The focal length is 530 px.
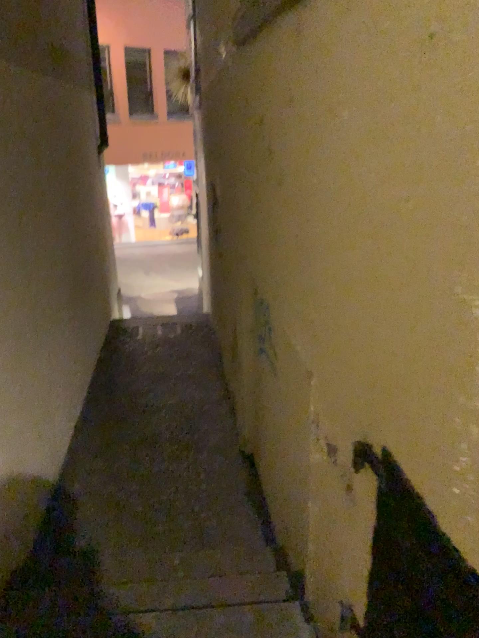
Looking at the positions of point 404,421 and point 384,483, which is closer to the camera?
point 404,421

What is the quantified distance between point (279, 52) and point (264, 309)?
1.26 metres

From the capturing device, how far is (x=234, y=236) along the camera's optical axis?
379cm

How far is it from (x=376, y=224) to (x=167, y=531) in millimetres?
2483

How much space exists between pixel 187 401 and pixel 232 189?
1954 mm

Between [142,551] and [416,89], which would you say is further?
[142,551]

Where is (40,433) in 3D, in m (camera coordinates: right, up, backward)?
(-1.21, -0.74, -3.26)

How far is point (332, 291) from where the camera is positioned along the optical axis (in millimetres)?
1472

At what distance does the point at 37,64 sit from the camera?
3.90 metres

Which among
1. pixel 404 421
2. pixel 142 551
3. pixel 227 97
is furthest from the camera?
pixel 227 97

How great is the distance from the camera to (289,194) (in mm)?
1820

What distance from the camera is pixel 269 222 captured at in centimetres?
219

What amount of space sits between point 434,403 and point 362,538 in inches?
23.2

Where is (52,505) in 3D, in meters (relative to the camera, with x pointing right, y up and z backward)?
(-1.15, -1.20, -3.30)

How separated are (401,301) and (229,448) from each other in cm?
309

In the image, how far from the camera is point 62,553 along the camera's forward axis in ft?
9.00

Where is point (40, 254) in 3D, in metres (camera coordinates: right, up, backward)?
(-1.33, 0.39, -3.59)

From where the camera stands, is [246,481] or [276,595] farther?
[246,481]

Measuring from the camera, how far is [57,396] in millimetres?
3844

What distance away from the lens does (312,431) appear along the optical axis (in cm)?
176

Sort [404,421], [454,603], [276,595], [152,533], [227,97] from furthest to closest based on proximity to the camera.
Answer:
[227,97] → [152,533] → [276,595] → [404,421] → [454,603]

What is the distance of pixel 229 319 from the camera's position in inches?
192

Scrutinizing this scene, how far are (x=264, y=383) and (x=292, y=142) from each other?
1569mm
